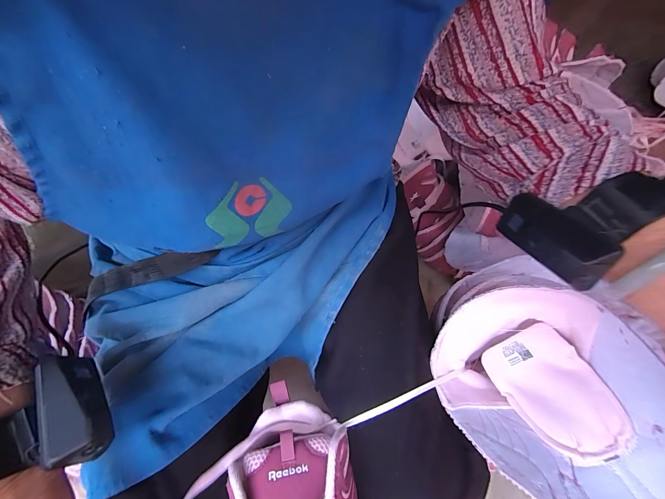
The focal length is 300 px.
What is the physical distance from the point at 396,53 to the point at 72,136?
0.185m

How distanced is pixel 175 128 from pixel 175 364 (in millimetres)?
210

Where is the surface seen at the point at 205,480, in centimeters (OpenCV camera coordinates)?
(-10.1, 18.2, 23.8)

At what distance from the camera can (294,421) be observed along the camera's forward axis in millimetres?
291

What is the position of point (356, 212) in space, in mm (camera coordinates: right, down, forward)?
(26, -39, 322)

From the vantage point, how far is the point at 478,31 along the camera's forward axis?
0.190 m

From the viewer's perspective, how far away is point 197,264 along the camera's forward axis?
0.274 metres

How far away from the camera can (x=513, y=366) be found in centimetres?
29.9

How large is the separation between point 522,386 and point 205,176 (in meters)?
0.325

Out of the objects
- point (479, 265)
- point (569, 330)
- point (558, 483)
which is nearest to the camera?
point (558, 483)

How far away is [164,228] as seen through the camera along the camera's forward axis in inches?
9.00

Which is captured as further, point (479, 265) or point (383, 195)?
point (479, 265)

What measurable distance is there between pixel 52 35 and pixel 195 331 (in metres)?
0.242

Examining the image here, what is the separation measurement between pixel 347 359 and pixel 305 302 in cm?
6.9

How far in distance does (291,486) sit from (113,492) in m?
0.136

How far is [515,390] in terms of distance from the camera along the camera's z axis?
283 millimetres

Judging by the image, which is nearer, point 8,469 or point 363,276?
point 8,469

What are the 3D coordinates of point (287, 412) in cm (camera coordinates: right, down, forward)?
(-4.3, 15.7, 29.0)

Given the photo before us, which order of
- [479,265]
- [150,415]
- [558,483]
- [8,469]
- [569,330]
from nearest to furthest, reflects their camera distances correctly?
1. [8,469]
2. [558,483]
3. [150,415]
4. [569,330]
5. [479,265]

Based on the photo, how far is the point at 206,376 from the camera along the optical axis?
0.277m

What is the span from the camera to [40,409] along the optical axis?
19.1 cm

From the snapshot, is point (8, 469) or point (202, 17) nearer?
point (202, 17)

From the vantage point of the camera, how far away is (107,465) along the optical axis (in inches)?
9.33
